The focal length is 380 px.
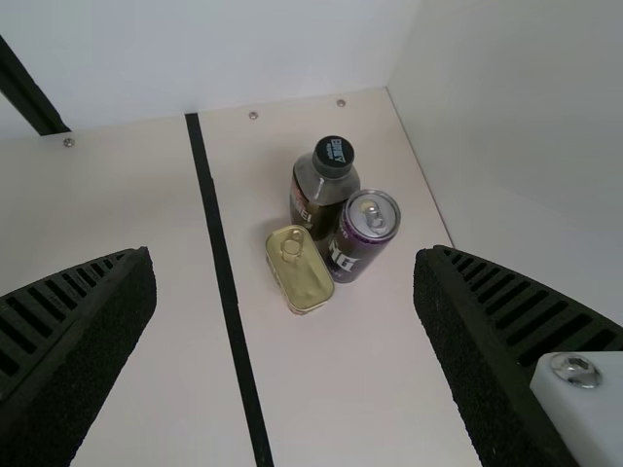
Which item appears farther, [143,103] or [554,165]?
[143,103]

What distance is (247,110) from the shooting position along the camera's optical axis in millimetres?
575

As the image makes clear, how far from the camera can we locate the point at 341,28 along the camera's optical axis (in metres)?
0.495

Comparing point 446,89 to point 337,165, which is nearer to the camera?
point 337,165

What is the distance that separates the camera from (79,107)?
49.5 centimetres

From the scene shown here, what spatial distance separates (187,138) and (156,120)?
55mm

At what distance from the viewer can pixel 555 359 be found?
0.205 feet

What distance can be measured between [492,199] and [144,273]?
0.432 m

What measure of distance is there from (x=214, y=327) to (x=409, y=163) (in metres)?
0.362

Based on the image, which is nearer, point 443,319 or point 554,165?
point 443,319

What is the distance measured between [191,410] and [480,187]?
422mm

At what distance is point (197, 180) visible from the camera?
0.522 metres

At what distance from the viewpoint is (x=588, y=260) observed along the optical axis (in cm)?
34.7

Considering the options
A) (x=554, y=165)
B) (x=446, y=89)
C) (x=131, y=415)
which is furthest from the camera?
(x=446, y=89)

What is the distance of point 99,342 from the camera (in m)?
0.083

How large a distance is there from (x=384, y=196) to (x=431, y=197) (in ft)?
0.683

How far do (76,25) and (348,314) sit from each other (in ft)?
1.451

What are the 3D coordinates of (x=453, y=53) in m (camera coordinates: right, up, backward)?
(0.169, 0.215, -0.456)

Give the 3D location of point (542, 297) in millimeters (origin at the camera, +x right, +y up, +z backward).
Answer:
(51, -14, -84)

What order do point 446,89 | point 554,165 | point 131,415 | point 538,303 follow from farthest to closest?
point 446,89 → point 131,415 → point 554,165 → point 538,303

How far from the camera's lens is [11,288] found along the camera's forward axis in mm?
441

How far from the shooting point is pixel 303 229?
0.459 metres

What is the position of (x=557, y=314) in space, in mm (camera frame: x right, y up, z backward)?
(51, -17, -78)
